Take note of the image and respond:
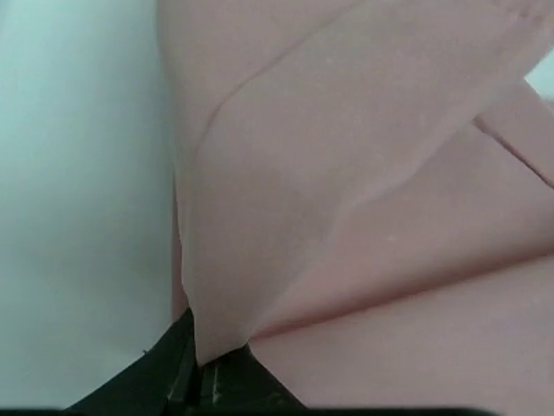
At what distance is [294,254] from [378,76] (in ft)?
0.297

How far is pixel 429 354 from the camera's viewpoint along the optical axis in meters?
0.281

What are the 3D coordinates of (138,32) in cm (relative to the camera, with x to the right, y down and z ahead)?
(-7.0, -8.8, 27.6)

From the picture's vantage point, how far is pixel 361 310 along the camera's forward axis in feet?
0.908

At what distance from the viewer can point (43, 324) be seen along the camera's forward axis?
29.2 cm

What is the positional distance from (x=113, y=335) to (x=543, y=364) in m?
0.238

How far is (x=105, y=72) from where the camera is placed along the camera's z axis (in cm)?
27.7

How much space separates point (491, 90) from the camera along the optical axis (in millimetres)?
275

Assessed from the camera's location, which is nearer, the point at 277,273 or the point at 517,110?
the point at 277,273

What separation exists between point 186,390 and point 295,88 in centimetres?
18.6

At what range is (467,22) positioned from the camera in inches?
10.75

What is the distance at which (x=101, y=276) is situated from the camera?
0.959 ft

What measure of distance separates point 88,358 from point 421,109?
222mm

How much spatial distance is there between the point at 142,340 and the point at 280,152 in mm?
138

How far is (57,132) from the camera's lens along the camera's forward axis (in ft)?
0.914

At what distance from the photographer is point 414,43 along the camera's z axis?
0.871ft

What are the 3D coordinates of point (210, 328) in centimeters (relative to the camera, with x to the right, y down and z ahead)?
(-1.5, 2.8, 12.3)

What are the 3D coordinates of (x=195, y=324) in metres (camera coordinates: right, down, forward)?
(-0.020, 0.028, 0.127)

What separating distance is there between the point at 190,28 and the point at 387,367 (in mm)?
191

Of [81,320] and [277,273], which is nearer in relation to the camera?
[277,273]
